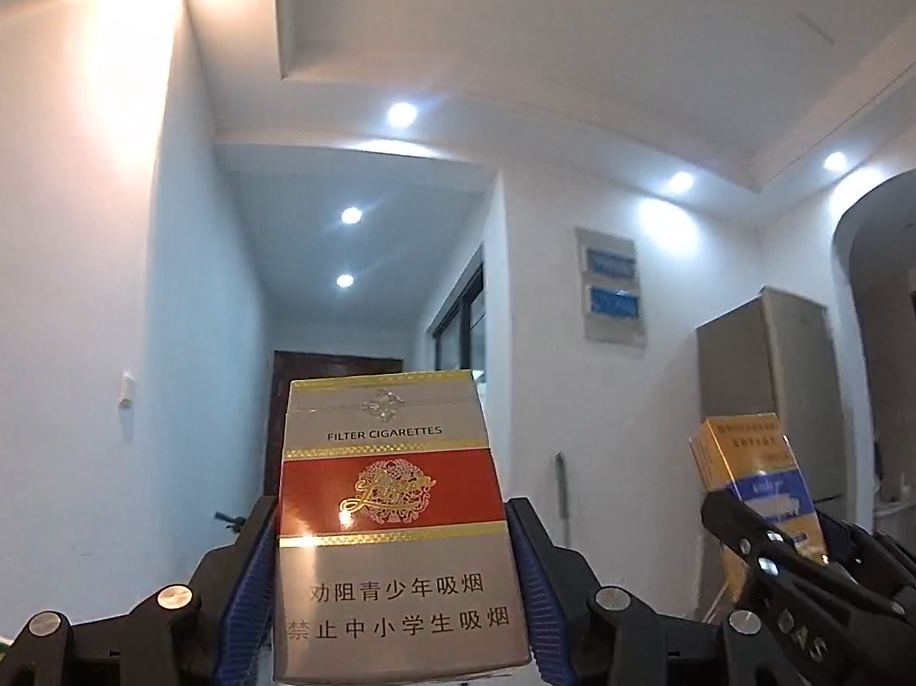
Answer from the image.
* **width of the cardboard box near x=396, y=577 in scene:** 5.2 cm
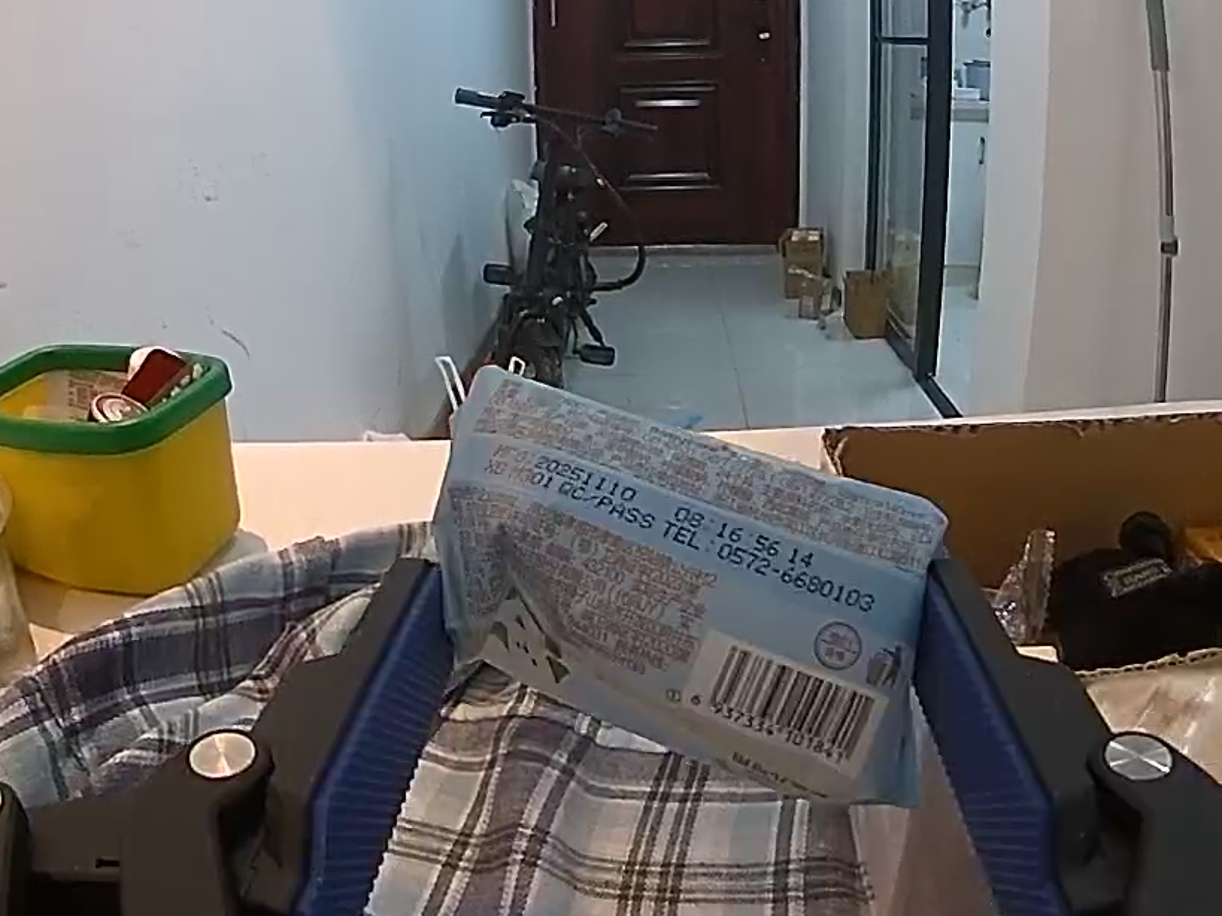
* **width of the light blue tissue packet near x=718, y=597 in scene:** 3.8 cm
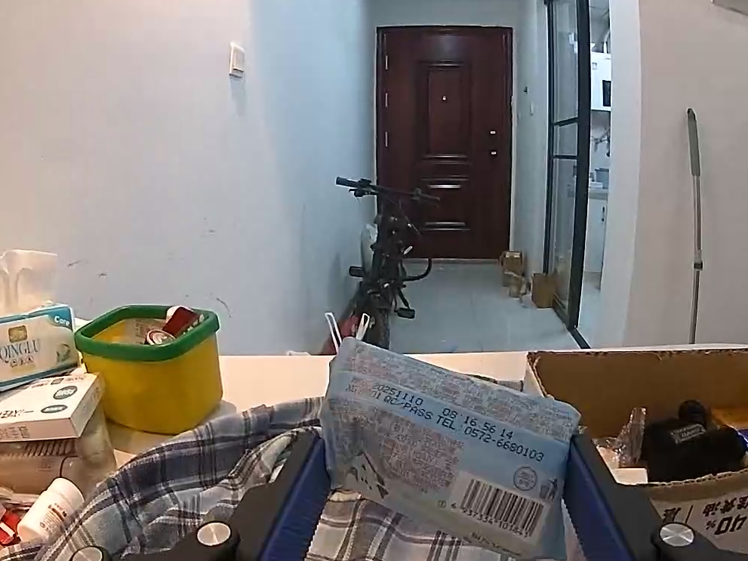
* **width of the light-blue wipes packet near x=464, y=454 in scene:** 3.9 cm
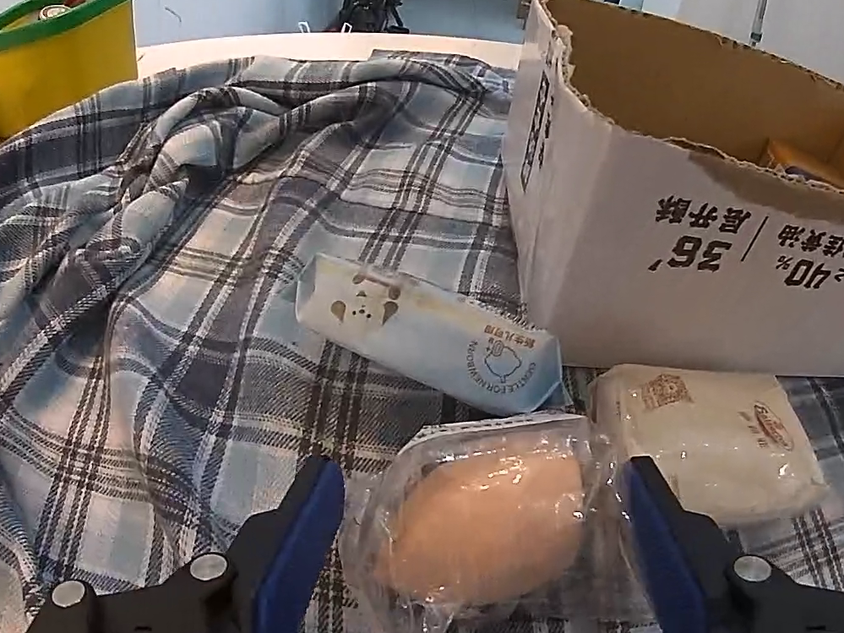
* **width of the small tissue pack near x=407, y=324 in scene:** 2.6 cm
